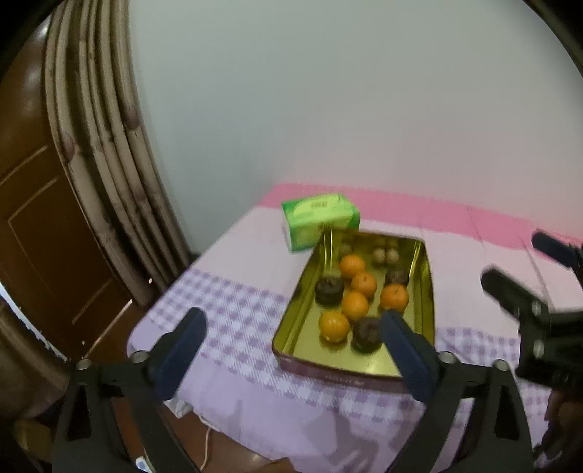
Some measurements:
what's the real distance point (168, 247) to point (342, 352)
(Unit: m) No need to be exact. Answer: 1.13 metres
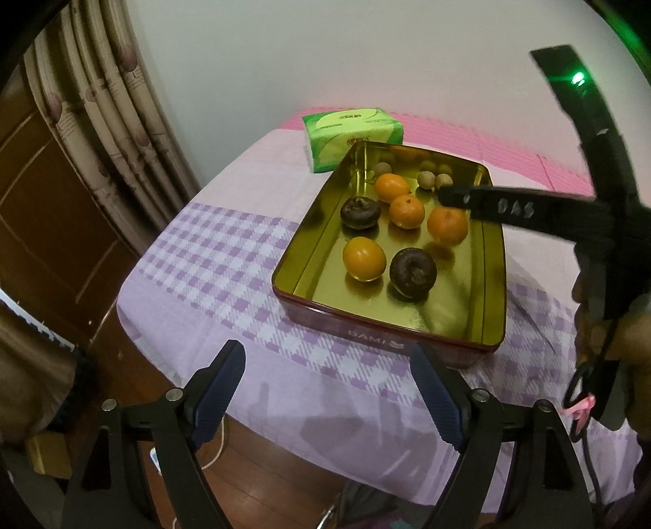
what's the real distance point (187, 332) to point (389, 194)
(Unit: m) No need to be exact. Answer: 0.26 metres
